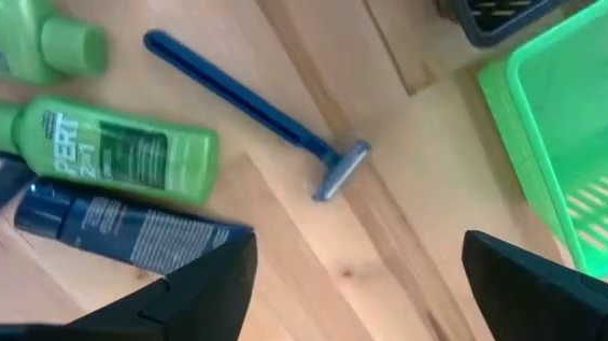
Query: During a right-to-left gripper sweep in the camera's view, is the dark tube reached after or before the gripper's present spot?
Result: After.
Query: Hand placement for shoving the dark tube away from the gripper: right or left side of it, from the camera's view?
Result: Right.
Query: In normalised coordinates running from -1 at the left edge to +1 at the right edge, is the green Pert bottle seen at x=111, y=145's horizontal coordinate negative or positive?
Result: Negative.
Query: To tow the green Pert bottle seen at x=111, y=145 closer to the centre of the photo, which side of it should the rope be tied to, right or left?
Result: Right.
Query: Sweeping a ruler's edge top-to-bottom across the picture, which object does it meet first, the green Pert bottle seen at x=111, y=145 or the dark tube?
Result: The green Pert bottle.
